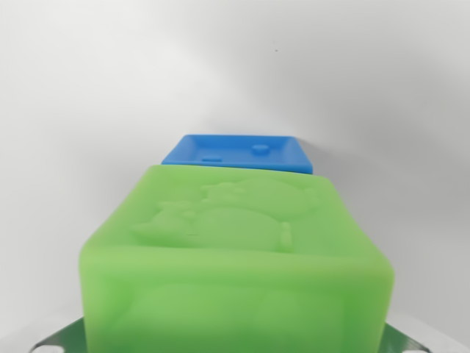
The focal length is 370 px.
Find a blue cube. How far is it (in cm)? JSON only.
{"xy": [237, 151], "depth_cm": 16.0}
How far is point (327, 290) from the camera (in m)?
0.068
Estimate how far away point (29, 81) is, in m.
0.170
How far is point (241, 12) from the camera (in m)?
0.161
